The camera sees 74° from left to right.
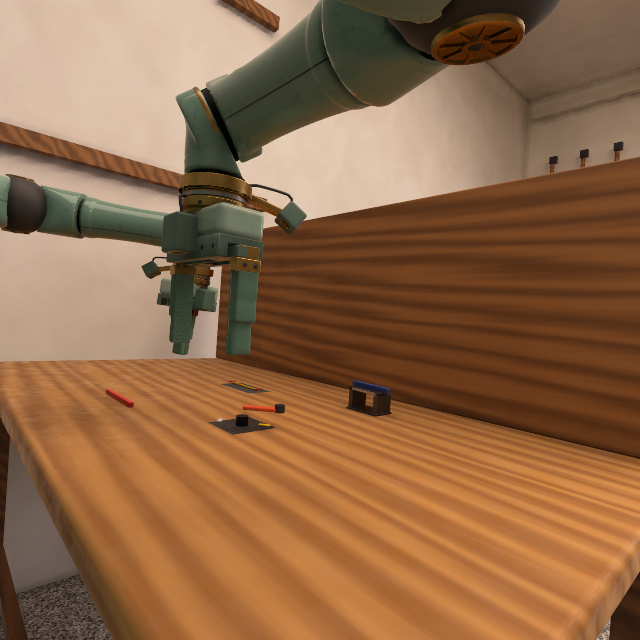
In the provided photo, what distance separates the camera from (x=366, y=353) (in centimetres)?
123.8

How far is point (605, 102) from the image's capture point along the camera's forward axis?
11.967 feet

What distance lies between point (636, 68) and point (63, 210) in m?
4.550

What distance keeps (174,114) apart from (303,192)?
0.752 m

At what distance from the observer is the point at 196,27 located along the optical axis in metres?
1.856

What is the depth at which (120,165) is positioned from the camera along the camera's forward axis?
1629 millimetres

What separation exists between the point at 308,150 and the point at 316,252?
1137 mm

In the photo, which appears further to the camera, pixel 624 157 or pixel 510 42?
pixel 624 157

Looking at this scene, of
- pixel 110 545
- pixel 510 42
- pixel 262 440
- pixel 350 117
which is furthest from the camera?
pixel 350 117

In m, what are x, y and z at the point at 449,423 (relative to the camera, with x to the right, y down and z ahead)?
(0.286, 0.228, 0.932)

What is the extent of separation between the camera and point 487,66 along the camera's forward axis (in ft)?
11.744

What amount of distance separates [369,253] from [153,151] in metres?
1.105

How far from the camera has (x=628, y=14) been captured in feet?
9.583

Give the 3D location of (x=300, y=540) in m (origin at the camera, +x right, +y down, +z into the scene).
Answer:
(-0.019, 0.211, 0.404)

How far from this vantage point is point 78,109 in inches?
61.74

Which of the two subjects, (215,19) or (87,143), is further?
(215,19)

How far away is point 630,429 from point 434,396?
0.406 metres

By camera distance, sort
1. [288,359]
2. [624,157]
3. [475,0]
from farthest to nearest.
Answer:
[624,157], [288,359], [475,0]

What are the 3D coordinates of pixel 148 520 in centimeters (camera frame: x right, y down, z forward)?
(-17.1, 20.0, 42.2)

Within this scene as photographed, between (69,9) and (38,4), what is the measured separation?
0.324 feet

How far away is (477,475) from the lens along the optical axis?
2.019 ft

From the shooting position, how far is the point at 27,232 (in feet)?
2.283

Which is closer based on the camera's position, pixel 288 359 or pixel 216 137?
pixel 216 137
